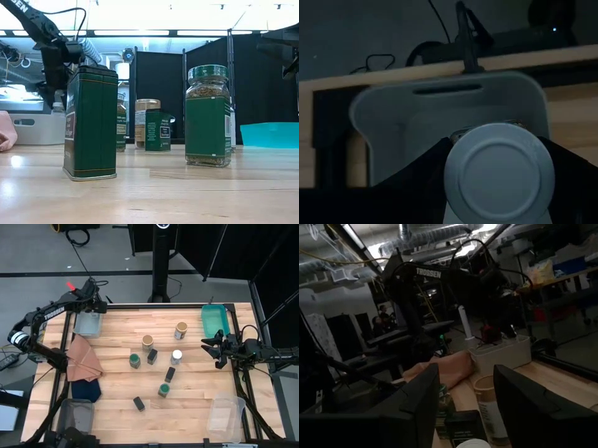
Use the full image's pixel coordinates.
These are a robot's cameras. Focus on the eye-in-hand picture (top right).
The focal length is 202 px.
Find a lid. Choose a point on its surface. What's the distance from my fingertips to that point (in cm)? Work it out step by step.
Where the fingertips would meet: pixel (492, 149), depth ≈ 11.0 cm
Lid: pixel (459, 143), depth ≈ 8.6 cm
Forward = object depth - fingertip depth = 8.6 - 11.0 = -2.4 cm
Right of the fingertips ≈ -1.6 cm
Down from the fingertips ≈ -0.6 cm
Total distance = √(forward² + right² + down²) = √((-2.4)² + (-1.6)² + (-0.6)²) = 2.9 cm
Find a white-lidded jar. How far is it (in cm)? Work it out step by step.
Position in the image: (498, 173)
Edges: (444, 173), (554, 173)
Size in the image = 554 - 444 = 110 px
Real size ≈ 4.5 cm
Distance from the camera = focal length · real size / size in the image = 202 · 4.5 / 110 = 8.3 cm
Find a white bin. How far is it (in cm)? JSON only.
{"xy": [447, 112], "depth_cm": 22.2}
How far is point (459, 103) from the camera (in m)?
0.204
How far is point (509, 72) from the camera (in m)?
0.140
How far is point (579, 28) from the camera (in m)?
1.089
